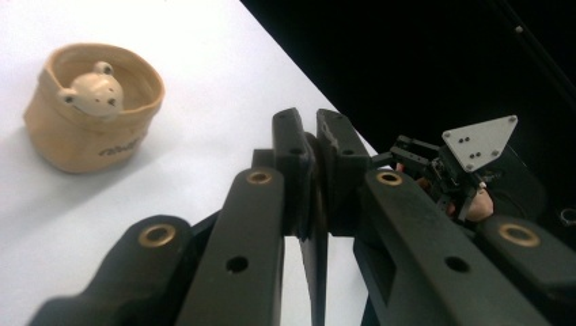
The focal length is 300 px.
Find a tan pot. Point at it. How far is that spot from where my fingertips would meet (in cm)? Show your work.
Where the fingertips would meet: at (301, 150), depth ~ 10.8 cm
Tan pot: at (75, 139), depth ~ 20.7 cm
Ahead = object depth - fingertip depth = 20.7 - 10.8 = 9.9 cm
Right of the fingertips ~ -15.5 cm
Down from the fingertips ~ -1.2 cm
Distance = sqrt(ahead**2 + right**2 + down**2) = sqrt(9.9**2 + (-15.5)**2 + (-1.2)**2) = 18.4 cm
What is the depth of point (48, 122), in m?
0.20
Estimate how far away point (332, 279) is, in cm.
35.4
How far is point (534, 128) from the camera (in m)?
1.05
